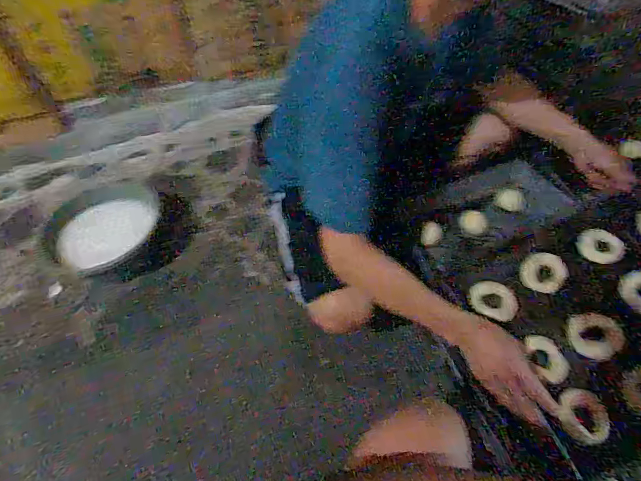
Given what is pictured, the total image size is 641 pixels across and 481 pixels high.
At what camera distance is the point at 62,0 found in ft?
3.913

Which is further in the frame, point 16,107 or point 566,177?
point 16,107

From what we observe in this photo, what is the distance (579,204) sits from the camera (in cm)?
79.4

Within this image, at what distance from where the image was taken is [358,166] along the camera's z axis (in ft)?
2.625

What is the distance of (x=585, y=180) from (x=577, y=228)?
98mm

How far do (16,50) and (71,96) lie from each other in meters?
0.168

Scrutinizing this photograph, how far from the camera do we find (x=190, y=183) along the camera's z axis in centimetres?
117.6

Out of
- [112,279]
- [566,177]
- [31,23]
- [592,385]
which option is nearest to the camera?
[592,385]

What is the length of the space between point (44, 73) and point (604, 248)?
1.566 meters

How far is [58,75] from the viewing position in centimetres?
128.1

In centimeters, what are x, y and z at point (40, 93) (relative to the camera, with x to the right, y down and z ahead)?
(-84.5, -44.7, 127.4)

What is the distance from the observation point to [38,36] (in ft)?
3.953

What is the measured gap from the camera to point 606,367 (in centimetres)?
64.7

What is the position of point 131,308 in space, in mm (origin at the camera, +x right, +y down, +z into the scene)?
(-367, 132, 808)

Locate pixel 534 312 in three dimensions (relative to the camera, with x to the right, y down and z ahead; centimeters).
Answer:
(37.9, 12.6, 69.4)

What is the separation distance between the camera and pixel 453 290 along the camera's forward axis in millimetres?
777

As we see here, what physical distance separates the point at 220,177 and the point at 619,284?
1.007m

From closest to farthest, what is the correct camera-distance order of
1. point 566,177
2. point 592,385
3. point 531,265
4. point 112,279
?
point 592,385, point 531,265, point 566,177, point 112,279

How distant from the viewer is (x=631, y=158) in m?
0.683

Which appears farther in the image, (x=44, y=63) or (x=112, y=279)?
(x=44, y=63)

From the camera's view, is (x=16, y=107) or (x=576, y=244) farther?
(x=16, y=107)

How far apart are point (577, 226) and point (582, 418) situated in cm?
38.4

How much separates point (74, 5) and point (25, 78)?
258 mm
